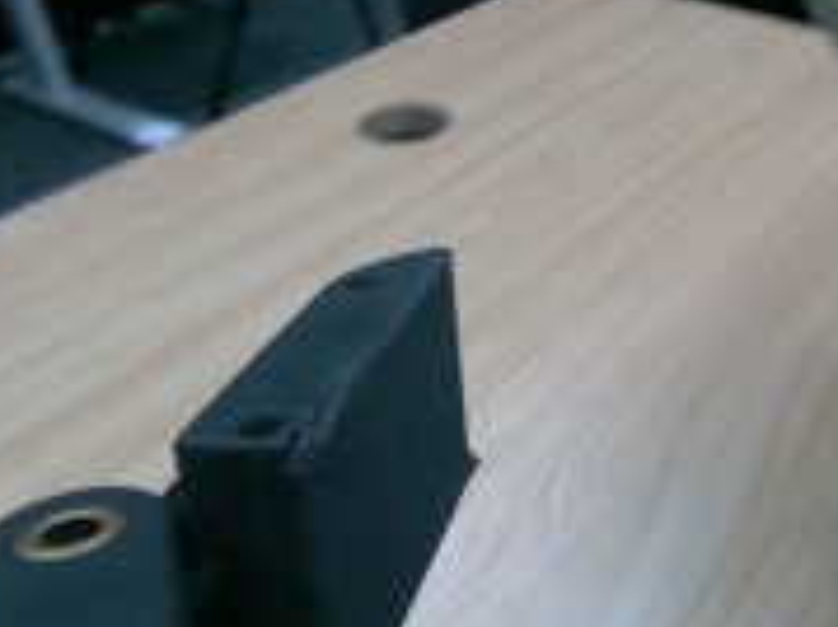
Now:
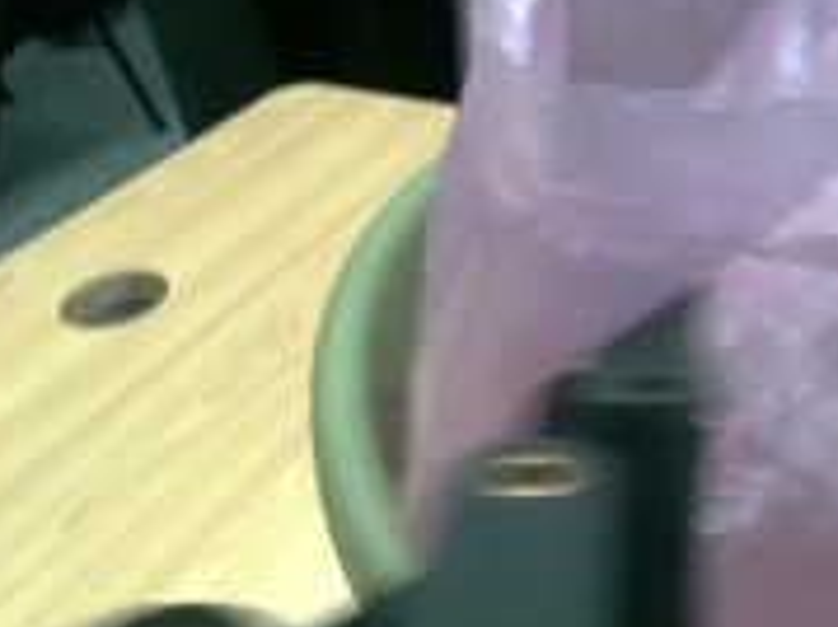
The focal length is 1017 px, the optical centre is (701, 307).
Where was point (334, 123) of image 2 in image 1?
[596, 8]
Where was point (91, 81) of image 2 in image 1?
[321, 4]
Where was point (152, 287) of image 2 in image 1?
[432, 121]
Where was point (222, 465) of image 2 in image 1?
[505, 263]
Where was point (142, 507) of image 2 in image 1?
hidden
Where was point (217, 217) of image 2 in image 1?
[492, 70]
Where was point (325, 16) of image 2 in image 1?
out of view
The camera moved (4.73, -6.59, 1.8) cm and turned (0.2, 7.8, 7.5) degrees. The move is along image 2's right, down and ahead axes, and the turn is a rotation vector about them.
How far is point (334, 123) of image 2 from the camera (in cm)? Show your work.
Same point in image 1: (596, 8)
Lens distortion: small
Without the rotation = (596, 8) rotated by (-0.2, -7.8, -7.5) degrees = (414, 30)
Parallax in y = 30 - 123 = -93 px
Pixels from centre = 30 - 307 = -277 px
Depth = (focal length * move down - pixels from centre * move ahead) / parallax = (1017 * (-6.59) - (-277) * 1.8) / (-93) = (-6702.03 - (-498.6)) / (-93) = -6203.43 / (-93) = 66.7 cm
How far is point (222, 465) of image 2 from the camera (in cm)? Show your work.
Same point in image 1: (505, 263)
Lens distortion: small
Without the rotation = (505, 263) rotated by (-0.2, -7.8, -7.5) degrees = (353, 301)
Parallax in y = 301 - 465 = -164 px
Pixels from centre = 301 - 307 = -6 px
Depth = (focal length * move down - pixels from centre * move ahead) / parallax = (1017 * (-6.59) - (-6) * 1.8) / (-164) = (-6702.03 - (-10.8)) / (-164) = -6691.23 / (-164) = 40.8 cm
